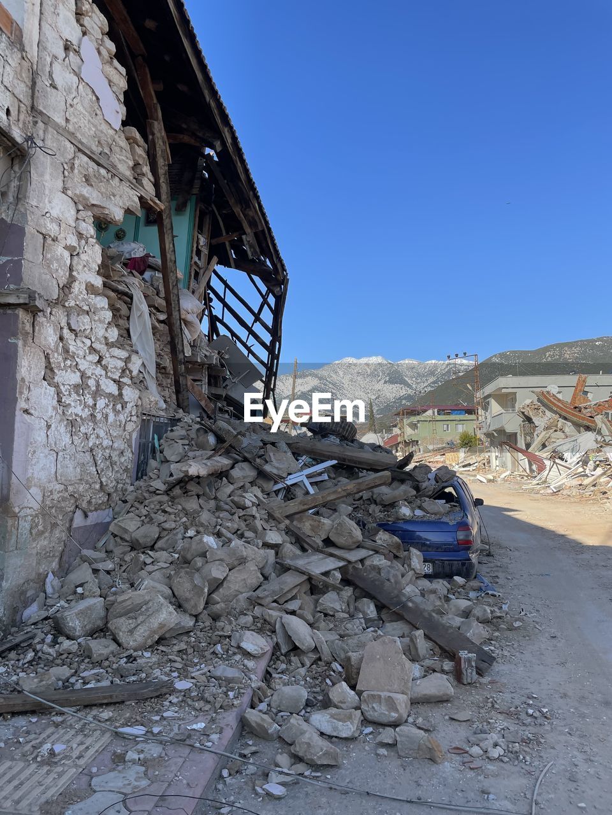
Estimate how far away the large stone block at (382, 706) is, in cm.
353.7
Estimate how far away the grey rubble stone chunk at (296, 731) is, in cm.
326.6
